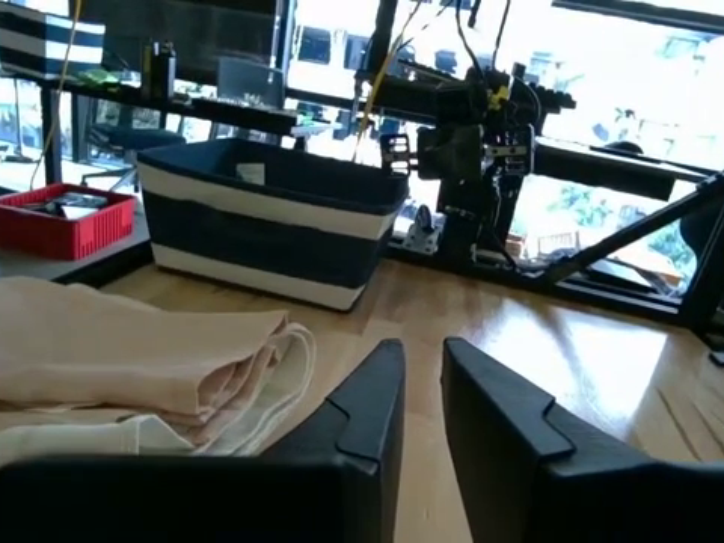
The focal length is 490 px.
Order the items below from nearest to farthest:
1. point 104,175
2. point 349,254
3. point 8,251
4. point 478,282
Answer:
point 349,254, point 478,282, point 8,251, point 104,175

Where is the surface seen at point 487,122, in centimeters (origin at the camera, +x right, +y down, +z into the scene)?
(14.9, -17.6, 57.8)

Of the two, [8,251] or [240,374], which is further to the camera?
[8,251]

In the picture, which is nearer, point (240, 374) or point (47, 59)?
point (240, 374)

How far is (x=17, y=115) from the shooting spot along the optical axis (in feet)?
10.667

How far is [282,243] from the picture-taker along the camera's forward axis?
535 mm

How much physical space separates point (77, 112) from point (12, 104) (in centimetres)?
44.6

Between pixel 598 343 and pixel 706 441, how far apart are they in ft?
0.587

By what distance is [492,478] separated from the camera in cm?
7.2

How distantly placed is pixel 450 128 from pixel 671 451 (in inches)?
15.23

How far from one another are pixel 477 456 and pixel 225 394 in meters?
0.232

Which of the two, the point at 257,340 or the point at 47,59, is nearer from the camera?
the point at 257,340

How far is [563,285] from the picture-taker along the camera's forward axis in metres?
0.725

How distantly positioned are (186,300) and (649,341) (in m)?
0.573

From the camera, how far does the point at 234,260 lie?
1.827ft

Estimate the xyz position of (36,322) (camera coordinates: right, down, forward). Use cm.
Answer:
(-22.1, 3.4, 33.0)

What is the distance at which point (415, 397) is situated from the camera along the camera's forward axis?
40.3cm

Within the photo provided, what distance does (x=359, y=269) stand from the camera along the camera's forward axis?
1.758 ft

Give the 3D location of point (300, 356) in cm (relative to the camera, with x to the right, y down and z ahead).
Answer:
(-4.5, 6.3, 36.2)

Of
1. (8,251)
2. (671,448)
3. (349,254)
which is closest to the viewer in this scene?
(671,448)

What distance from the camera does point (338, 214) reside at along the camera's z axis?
50.6 centimetres

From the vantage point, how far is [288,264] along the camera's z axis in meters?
0.546

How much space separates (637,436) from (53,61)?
2843 millimetres
